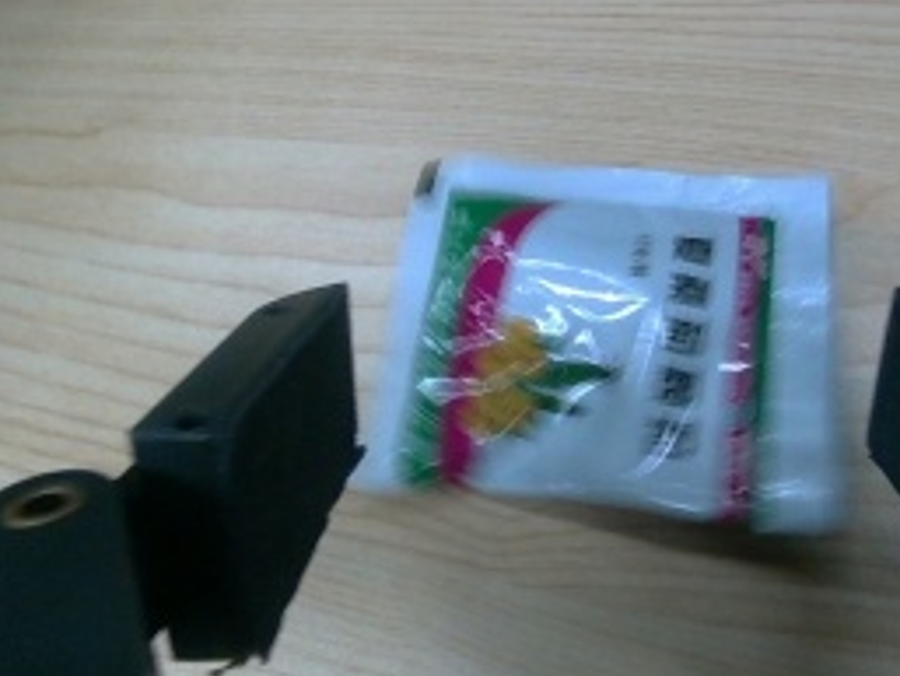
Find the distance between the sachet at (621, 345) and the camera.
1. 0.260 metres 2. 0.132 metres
2.
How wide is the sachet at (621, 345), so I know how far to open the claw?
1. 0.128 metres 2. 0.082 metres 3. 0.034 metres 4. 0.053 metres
2.
